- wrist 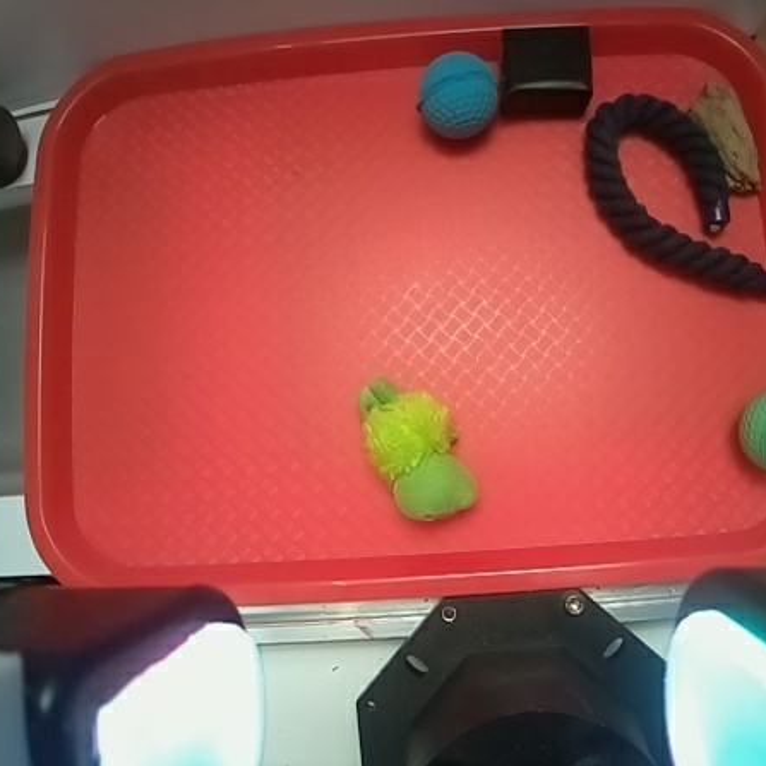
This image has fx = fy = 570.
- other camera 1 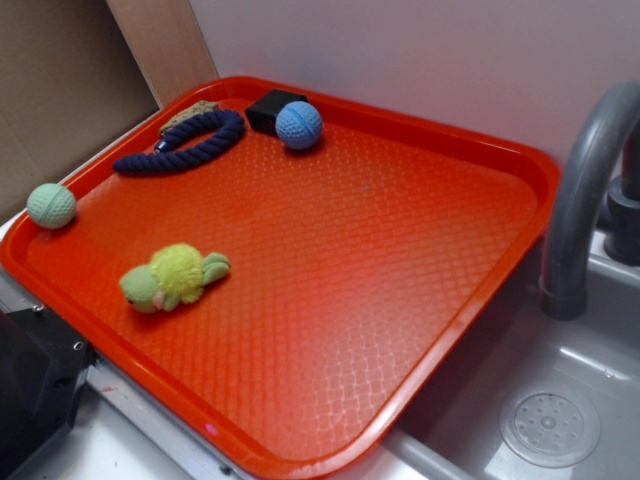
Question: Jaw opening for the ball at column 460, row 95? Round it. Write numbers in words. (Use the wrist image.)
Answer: four centimetres

